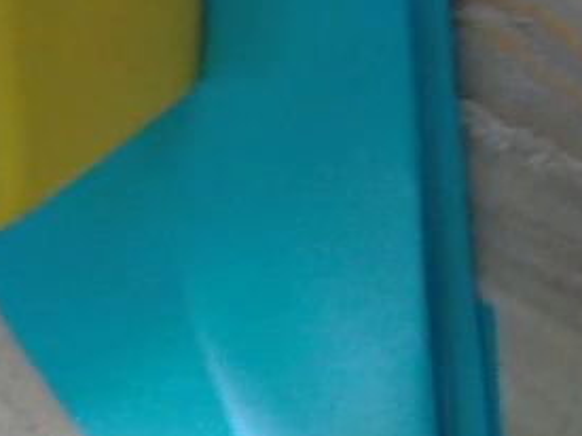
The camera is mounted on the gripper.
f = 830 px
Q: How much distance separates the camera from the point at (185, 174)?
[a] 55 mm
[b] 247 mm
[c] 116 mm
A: [c] 116 mm
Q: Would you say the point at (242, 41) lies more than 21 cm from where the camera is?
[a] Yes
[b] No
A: [b] No
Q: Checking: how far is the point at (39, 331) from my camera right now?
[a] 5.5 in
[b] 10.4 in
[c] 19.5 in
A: [a] 5.5 in
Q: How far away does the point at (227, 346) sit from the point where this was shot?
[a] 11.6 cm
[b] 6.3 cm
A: [a] 11.6 cm
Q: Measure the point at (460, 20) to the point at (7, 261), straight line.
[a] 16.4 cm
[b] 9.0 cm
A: [b] 9.0 cm
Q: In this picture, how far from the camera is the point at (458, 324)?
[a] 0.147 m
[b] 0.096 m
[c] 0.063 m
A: [b] 0.096 m
